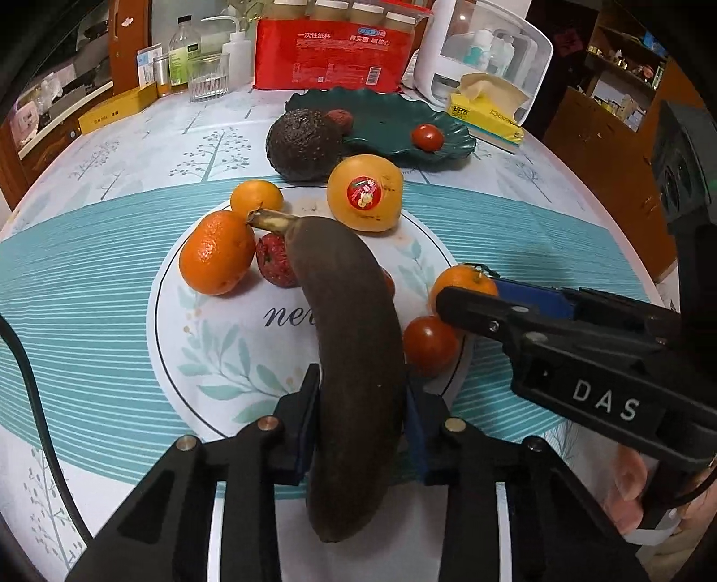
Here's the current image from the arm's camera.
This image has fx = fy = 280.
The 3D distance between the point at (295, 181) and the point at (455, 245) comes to 139 mm.
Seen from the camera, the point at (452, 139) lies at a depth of 298 mm.
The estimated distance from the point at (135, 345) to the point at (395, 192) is 180 mm.
